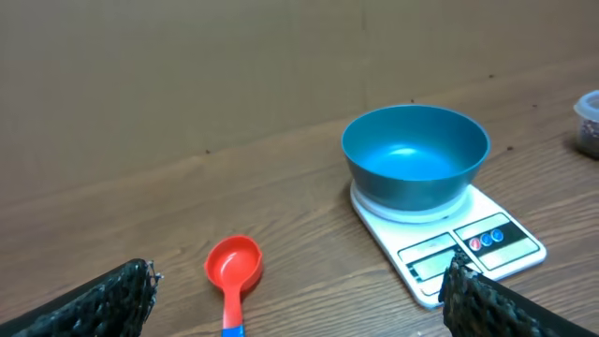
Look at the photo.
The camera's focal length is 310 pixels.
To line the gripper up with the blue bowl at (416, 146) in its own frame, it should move 16.8 centimeters right and 9.2 centimeters down.
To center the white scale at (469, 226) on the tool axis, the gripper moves 19.4 centimeters right and 13.9 centimeters down.
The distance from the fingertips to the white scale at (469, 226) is 32.0 centimeters.
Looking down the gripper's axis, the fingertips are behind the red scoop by 20.7 centimeters.
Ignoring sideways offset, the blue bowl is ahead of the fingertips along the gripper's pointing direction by 34.0 centimeters.
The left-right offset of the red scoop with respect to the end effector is 7.9 centimeters left.
